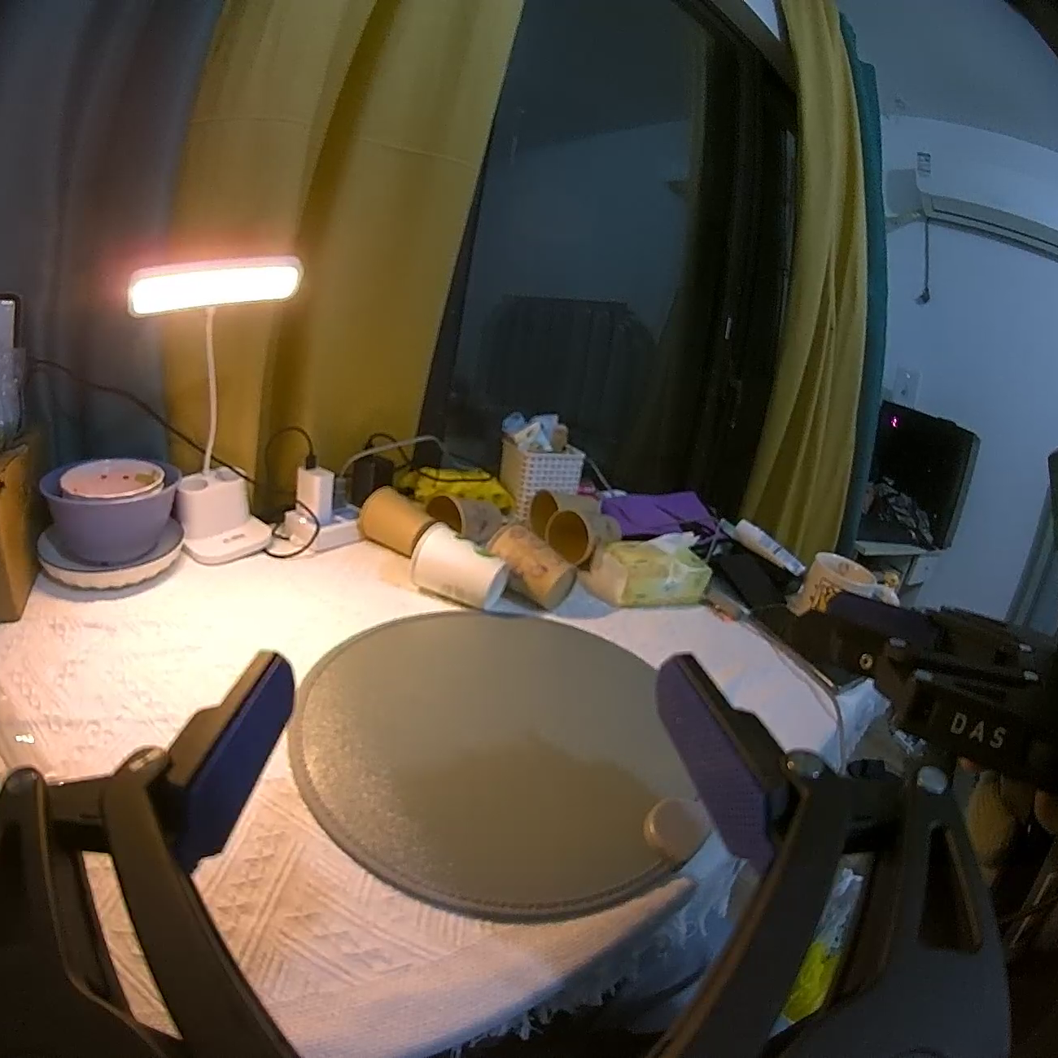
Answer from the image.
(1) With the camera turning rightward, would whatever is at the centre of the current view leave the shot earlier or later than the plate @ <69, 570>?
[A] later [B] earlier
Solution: A
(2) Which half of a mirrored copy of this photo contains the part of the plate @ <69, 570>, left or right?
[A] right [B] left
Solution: A
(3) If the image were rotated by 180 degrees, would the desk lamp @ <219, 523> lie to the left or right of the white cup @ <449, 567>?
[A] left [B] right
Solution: B
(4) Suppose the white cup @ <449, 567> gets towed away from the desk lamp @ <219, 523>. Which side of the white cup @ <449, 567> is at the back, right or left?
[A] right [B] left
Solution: B
